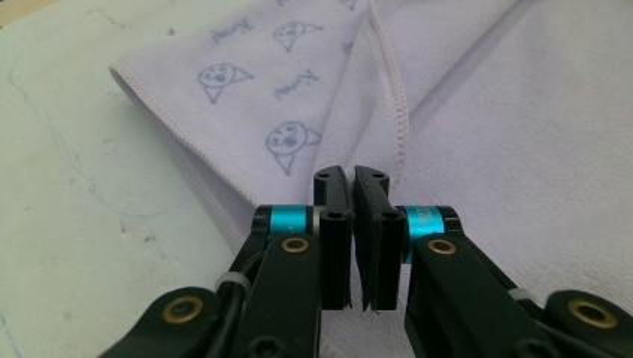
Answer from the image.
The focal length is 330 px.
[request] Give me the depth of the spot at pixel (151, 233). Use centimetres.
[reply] 14.5
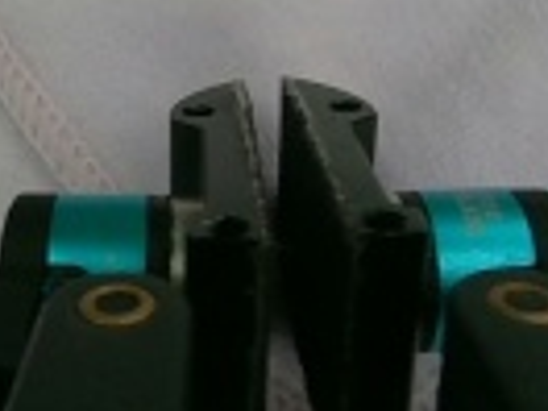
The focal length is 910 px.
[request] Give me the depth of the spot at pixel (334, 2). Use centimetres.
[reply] 13.2
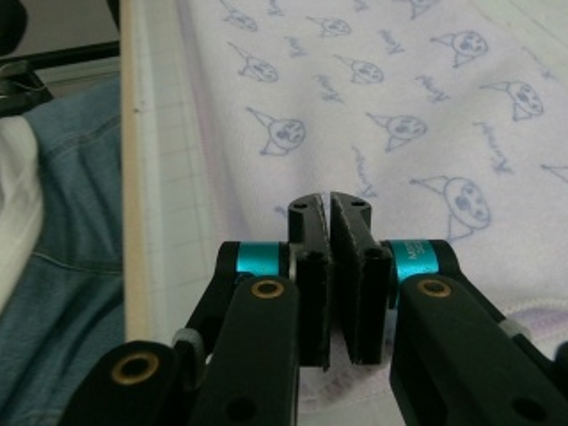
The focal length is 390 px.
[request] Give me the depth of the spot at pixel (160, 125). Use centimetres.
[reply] 22.0
